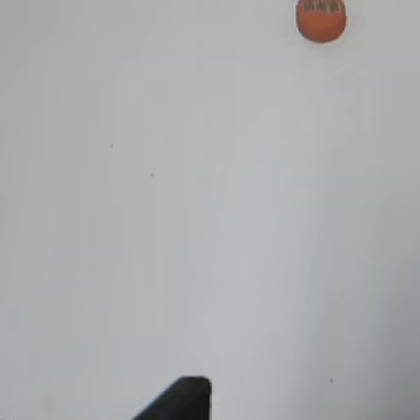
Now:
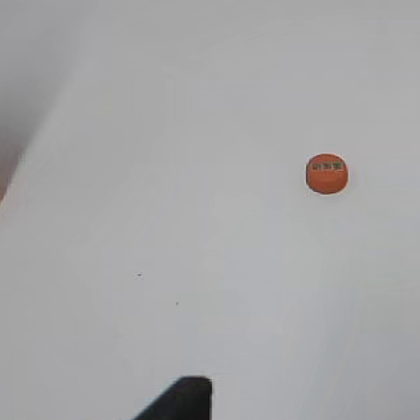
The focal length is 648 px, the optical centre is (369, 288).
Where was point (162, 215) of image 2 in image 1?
[128, 68]
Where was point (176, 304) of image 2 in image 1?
[152, 183]
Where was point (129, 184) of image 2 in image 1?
[87, 27]
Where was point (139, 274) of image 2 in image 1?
[108, 146]
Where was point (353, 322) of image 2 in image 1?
[350, 207]
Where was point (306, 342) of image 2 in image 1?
[298, 230]
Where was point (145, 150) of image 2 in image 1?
out of view
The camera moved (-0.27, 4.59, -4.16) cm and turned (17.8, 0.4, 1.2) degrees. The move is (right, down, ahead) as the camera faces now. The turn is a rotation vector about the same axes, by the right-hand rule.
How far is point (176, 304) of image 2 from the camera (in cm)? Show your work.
In image 1: (152, 183)
Lens distortion: small
With the camera's turn undone = (152, 183) rotated by (-17.8, -0.4, -1.2) degrees = (147, 391)
Disparity in y = 391 − 304 = 87 px
Pixels from centre = 391 − 288 = 103 px
Depth = (focal length × move down − pixels from centre × move ahead) / disparity = (648 × 4.59 − 103 × (-4.16)) / 87 = (2974.32 − (-428.48)) / 87 = 3402.8 / 87 = 39.1 cm
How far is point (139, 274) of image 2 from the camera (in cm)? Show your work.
In image 1: (108, 146)
Lens distortion: small
With the camera's turn undone = (108, 146) rotated by (-17.8, -0.4, -1.2) degrees = (107, 355)
Disparity in y = 355 − 274 = 81 px
Pixels from centre = 355 − 288 = 67 px
Depth = (focal length × move down − pixels from centre × move ahead) / disparity = (648 × 4.59 − 67 × (-4.16)) / 81 = (2974.32 − (-278.72)) / 81 = 3253.04 / 81 = 40.2 cm
